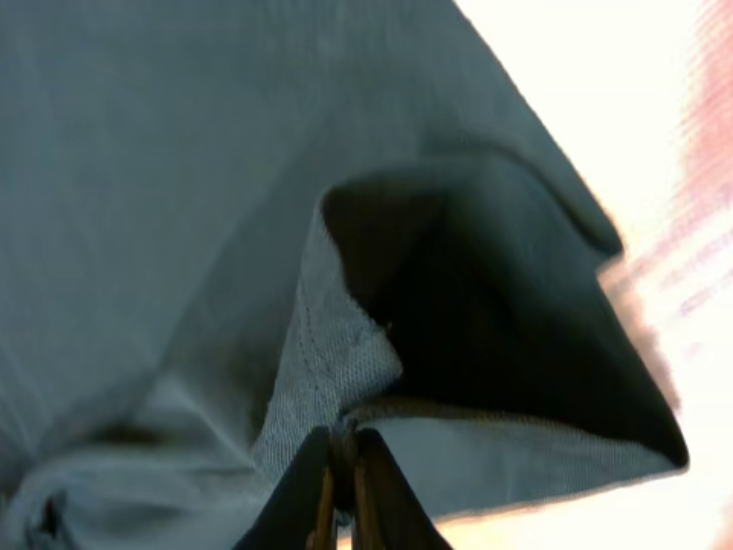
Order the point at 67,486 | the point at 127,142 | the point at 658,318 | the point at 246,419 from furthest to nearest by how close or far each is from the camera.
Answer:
the point at 67,486 → the point at 246,419 → the point at 127,142 → the point at 658,318

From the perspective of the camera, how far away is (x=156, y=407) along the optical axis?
0.935 ft

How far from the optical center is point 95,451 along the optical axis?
325 mm

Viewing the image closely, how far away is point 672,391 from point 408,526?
15.1 cm

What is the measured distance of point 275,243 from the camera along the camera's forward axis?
0.698 feet

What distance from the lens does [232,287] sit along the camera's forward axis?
0.231 meters

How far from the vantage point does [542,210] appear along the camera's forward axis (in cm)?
16.6

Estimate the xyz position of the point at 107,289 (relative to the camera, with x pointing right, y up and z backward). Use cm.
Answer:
(-14.4, -0.8, -26.7)

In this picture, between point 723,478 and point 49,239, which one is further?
point 49,239

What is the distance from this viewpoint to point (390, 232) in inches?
7.42

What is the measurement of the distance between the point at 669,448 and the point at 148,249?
0.775ft

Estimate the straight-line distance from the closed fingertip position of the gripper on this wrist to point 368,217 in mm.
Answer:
110

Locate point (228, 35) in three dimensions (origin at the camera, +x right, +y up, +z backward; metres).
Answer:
(-0.053, 0.092, -0.187)

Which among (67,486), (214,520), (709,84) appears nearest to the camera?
(709,84)

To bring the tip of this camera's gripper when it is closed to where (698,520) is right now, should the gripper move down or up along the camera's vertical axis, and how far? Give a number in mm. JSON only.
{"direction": "down", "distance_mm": 55}

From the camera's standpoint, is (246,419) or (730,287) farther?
(246,419)

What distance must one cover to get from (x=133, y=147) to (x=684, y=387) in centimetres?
24.2

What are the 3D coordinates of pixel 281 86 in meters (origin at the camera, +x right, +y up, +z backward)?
(-0.032, 0.071, -0.186)

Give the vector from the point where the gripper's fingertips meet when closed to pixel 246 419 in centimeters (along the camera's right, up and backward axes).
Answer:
(-5.6, -3.9, -15.5)

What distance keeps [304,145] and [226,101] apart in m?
0.039

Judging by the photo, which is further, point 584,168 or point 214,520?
point 214,520

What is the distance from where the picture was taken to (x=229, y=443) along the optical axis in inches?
10.23

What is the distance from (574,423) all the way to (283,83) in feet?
0.551

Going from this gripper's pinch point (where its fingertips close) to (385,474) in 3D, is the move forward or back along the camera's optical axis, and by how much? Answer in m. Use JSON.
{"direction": "back", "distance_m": 0.023}

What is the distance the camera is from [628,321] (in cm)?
17.0

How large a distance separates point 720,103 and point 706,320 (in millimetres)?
66

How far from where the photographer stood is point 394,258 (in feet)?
0.629
